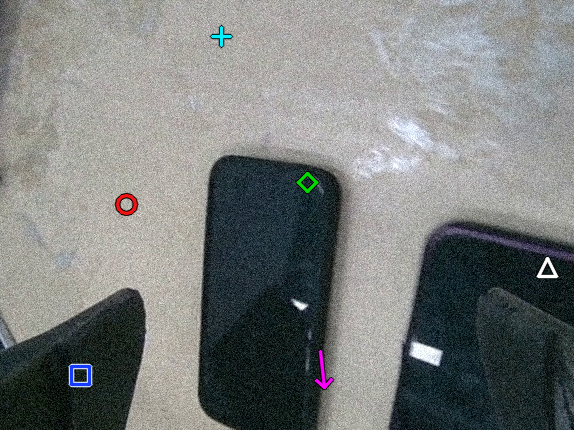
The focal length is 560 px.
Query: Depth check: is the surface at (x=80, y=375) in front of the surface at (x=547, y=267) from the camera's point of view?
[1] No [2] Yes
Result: [2]
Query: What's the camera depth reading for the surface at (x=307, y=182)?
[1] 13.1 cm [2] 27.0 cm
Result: [2]
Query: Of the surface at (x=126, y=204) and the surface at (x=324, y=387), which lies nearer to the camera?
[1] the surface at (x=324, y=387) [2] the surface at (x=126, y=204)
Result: [1]
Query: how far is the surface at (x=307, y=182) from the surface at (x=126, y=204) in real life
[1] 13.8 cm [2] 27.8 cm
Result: [1]
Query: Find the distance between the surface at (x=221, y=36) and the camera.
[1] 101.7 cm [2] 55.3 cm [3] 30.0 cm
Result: [3]
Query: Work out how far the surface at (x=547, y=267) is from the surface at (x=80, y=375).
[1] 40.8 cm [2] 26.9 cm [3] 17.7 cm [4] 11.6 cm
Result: [3]
